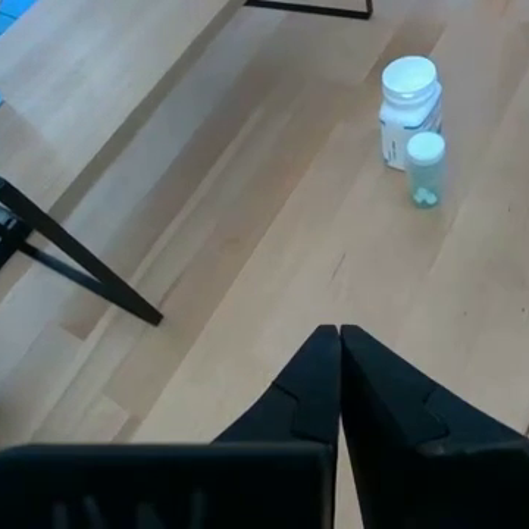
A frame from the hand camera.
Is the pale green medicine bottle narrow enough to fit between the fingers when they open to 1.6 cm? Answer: no
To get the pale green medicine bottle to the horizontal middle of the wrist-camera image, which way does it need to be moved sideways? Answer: left
